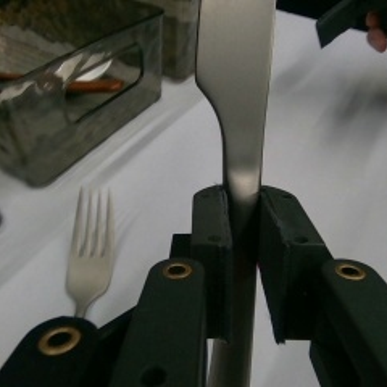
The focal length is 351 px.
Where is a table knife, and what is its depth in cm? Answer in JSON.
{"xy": [236, 89], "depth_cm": 9.2}
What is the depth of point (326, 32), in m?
0.309
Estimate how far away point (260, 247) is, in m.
0.098
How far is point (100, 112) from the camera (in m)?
0.251
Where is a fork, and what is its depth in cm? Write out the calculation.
Location: (89, 242)
Edges: (70, 252), (113, 252)
Size in pixels = 113 - 70 = 43 px
Physical size ≈ 2.5 cm
Depth = focal length * physical size / size in pixels = 351 * 2.5 / 43 = 20.4 cm
